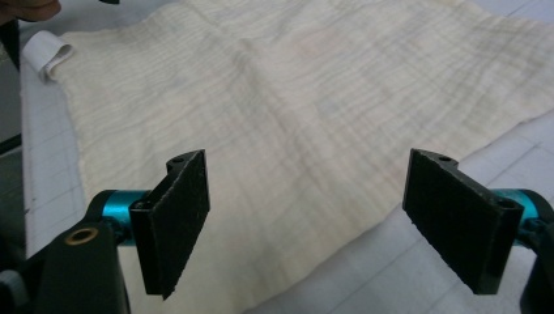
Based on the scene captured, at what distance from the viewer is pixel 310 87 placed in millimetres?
187

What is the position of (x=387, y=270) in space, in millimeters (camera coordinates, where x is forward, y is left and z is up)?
(115, -45, -46)

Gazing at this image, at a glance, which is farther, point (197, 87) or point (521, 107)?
point (197, 87)

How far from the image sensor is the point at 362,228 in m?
0.127

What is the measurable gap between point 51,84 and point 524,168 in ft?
1.115

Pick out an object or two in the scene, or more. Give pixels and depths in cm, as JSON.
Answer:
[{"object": "tag", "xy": [50, 50], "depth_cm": 25.5}, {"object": "cloth", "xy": [307, 84], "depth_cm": 18.9}]

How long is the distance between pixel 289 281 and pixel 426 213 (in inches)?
2.45

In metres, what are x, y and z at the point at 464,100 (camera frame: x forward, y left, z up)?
(0.160, -0.107, 0.032)

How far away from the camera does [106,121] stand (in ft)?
0.664

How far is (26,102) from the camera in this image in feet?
0.772

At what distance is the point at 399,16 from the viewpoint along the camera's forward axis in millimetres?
218

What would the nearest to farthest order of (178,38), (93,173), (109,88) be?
1. (93,173)
2. (109,88)
3. (178,38)

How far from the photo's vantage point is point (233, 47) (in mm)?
230

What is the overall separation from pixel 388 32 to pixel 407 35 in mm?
13

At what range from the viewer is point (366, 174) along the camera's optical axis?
142mm

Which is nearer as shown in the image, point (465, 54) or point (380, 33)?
point (465, 54)

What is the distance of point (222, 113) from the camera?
7.34 inches

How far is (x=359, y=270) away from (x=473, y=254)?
0.055 meters
